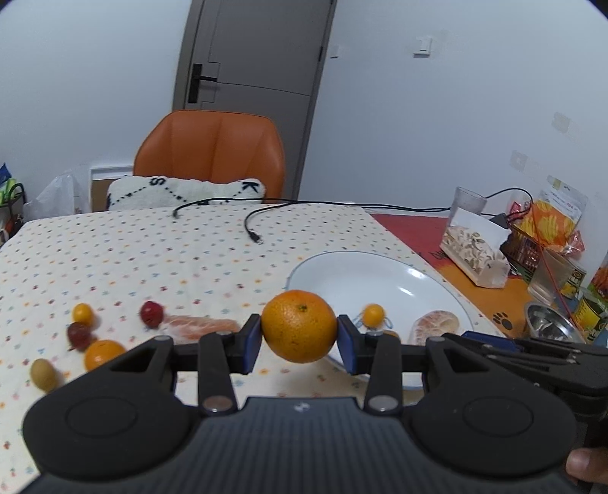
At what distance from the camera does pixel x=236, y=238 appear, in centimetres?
41.6
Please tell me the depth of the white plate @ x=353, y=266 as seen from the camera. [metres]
0.350
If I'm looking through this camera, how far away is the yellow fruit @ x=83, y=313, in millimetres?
202
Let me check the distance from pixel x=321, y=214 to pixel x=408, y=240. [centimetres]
18.4
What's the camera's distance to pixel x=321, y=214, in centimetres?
56.4
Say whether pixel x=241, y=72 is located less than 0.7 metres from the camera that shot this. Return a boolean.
false
